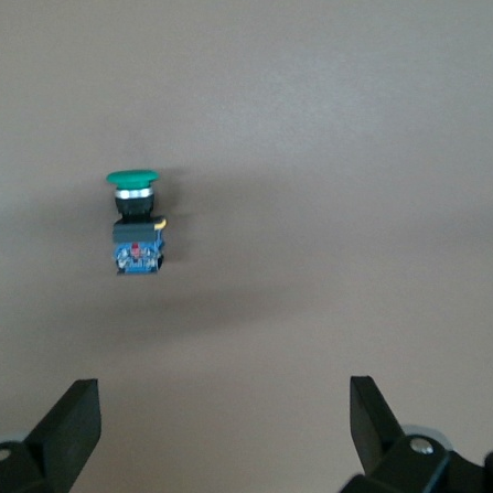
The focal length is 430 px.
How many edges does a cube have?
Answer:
Twelve edges
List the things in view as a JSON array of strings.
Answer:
["push button switch", "left gripper finger", "right gripper finger", "plain surface"]
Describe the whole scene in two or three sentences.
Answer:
A push button switch with a green mushroom-shaped cap and a blue and dark body lies on a plain grey-beige surface. Two black gripper fingers reach in from the bottom left and bottom right corners. Nothing is held between them.
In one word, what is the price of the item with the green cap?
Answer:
Unknown
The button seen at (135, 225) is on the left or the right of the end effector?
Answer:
Left
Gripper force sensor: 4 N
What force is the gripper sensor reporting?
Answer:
The gripper force sensor reports 4 N.
